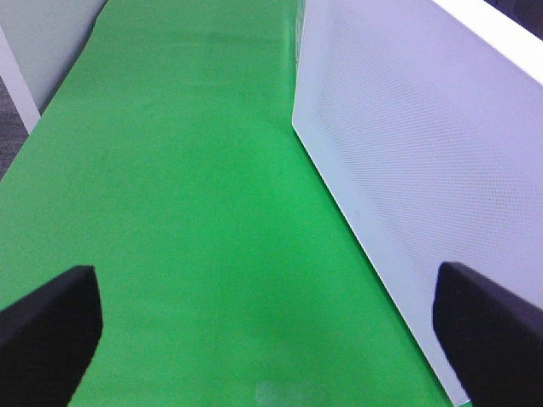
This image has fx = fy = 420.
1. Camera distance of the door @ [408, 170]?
~32.8 centimetres
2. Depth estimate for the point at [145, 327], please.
~38.1 centimetres
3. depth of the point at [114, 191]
~47.8 centimetres
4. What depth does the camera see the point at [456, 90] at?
~26.0 centimetres
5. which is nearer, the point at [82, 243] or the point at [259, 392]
the point at [259, 392]
